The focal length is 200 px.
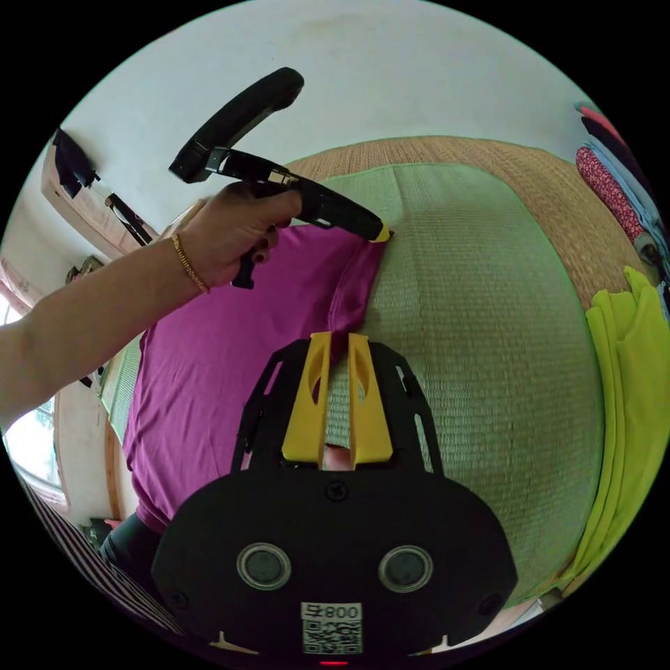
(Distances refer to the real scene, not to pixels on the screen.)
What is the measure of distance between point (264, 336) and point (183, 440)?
0.24 meters

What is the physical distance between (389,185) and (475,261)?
0.917ft

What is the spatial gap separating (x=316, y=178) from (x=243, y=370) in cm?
58.9

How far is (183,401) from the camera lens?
0.971 ft

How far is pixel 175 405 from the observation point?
30.0cm

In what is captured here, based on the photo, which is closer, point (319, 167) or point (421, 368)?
point (421, 368)

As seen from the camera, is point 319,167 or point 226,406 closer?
point 226,406

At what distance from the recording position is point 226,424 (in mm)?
247

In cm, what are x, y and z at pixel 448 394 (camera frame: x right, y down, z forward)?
(11.9, 5.6, 17.7)

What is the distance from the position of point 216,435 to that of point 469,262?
1.456 feet

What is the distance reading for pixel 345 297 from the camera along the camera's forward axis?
25.7 centimetres

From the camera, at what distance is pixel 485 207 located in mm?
249

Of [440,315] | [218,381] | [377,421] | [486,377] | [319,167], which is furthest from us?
[319,167]

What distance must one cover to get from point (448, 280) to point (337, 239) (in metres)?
0.20

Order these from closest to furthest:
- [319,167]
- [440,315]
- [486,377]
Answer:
1. [486,377]
2. [440,315]
3. [319,167]

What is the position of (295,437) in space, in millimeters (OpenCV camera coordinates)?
(-13, 35, 65)

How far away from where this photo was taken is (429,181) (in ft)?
1.05

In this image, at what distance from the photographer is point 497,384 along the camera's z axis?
0.530ft

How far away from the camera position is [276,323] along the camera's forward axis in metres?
0.29

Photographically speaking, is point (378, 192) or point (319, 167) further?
point (319, 167)

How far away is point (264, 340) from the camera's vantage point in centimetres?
28.2

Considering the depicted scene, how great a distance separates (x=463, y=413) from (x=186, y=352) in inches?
18.93

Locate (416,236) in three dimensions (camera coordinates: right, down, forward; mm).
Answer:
(131, -162, 269)
